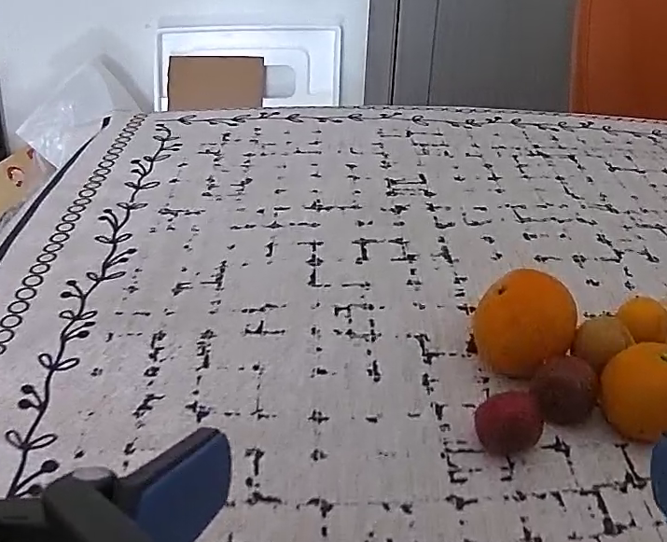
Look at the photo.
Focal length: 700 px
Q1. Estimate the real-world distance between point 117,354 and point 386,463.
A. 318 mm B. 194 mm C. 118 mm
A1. C

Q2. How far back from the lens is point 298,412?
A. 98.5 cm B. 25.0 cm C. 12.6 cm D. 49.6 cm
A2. B

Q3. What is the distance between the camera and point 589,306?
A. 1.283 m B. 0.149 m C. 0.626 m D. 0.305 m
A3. D

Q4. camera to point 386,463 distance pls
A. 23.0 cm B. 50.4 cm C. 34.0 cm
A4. A

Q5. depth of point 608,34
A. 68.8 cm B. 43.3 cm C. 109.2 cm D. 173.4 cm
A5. A

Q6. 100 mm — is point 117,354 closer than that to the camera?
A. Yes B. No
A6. B

